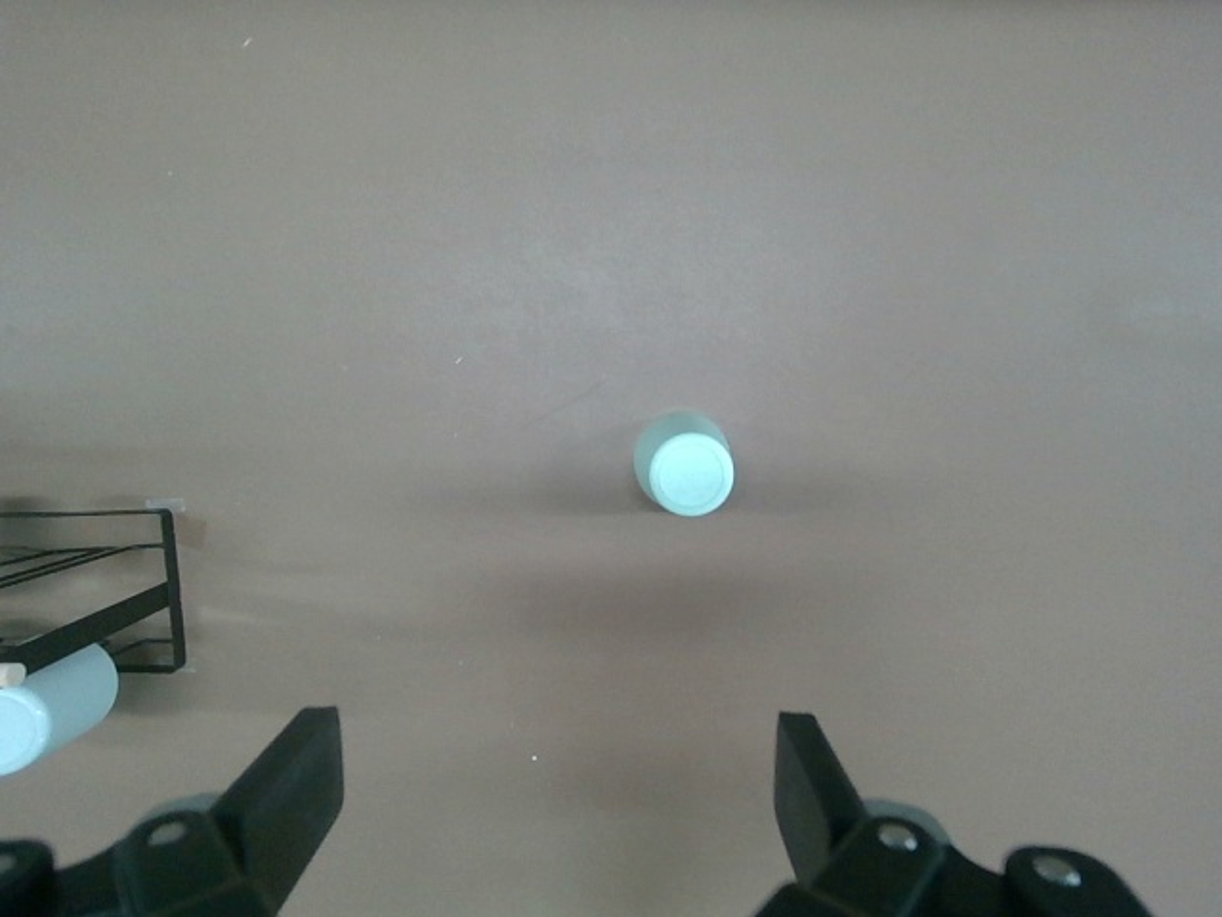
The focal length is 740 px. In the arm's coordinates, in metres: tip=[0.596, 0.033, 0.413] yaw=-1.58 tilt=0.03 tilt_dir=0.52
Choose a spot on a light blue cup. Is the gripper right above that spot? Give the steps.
Light blue cup: pixel (684, 463)
Spot straight below the gripper: (606, 491)
Offset right in the image ≈ 0.054 m
Offset up in the image ≈ 0.028 m
Image right, in the arm's axes = (cos(yaw), sin(yaw)) = (cos(-1.58), sin(-1.58)) = (-0.009, -1.000)
Image up, in the arm's axes = (-sin(yaw), cos(yaw)) = (1.000, -0.009)
Move = offset right × image right + offset up × image up = 0.054 × (-0.009, -1.000) + 0.028 × (1.000, -0.009) = (0.028, -0.054) m
Goal = tip + move = (0.596, 0.033) + (0.028, -0.054) = (0.624, -0.021) m
Distance to move = √(0.028² + (-0.054)²) = 0.061 m
Lined up (within 0.02 m)? 0.061 ≥ 0.02, so no
